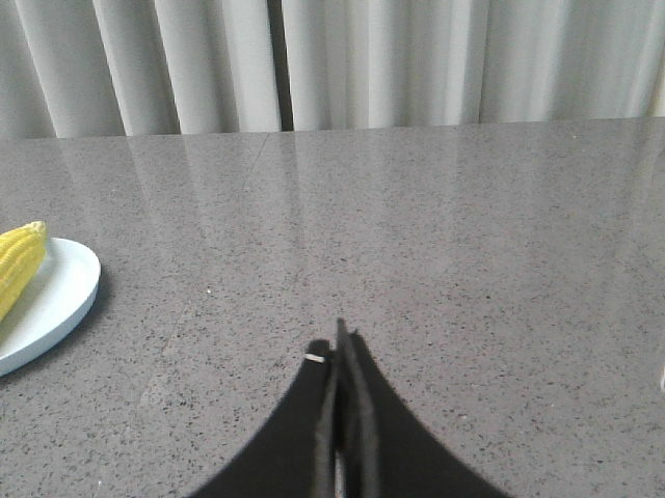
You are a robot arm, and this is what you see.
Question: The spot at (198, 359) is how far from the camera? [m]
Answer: 0.351 meters

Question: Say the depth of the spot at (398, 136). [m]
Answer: 0.720 meters

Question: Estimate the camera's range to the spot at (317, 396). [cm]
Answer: 8.6 centimeters

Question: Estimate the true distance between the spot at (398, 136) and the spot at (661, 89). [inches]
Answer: 14.7 inches

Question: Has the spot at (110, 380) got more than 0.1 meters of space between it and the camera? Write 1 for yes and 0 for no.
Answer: 1

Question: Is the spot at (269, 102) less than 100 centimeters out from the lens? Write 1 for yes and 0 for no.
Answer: 1

